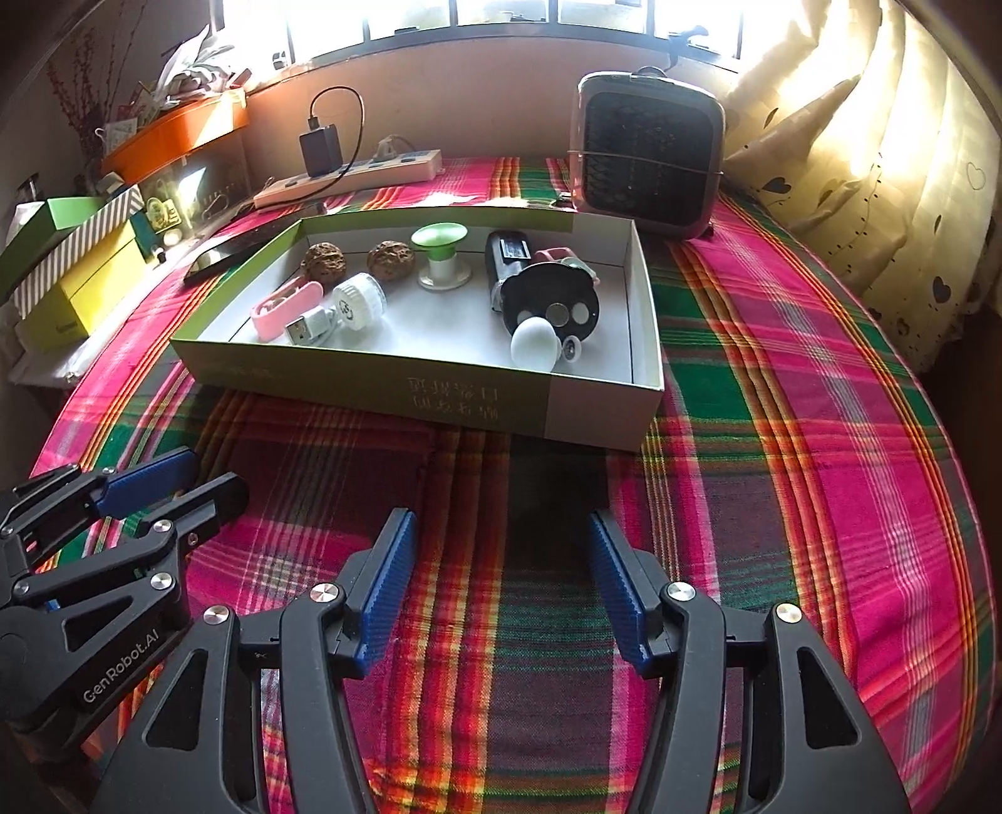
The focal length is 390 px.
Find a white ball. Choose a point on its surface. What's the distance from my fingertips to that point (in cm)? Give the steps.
Where the fingertips would meet: at (501, 526), depth ≈ 12.9 cm
White ball: at (533, 340), depth ≈ 15.2 cm
Ahead = object depth − fingertip depth = 15.2 − 12.9 = 2.3 cm
Right of the fingertips ≈ 1.3 cm
Down from the fingertips ≈ -6.8 cm
Straight-line distance = √(ahead² + right² + down²) = √(2.3² + 1.3² + (-6.8)²) = 7.3 cm
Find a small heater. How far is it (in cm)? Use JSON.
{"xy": [645, 134], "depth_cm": 20.3}
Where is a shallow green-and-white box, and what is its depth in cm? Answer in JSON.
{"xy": [603, 402], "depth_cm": 12.5}
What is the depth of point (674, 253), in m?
0.249
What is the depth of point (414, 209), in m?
0.222
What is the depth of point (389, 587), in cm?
8.6
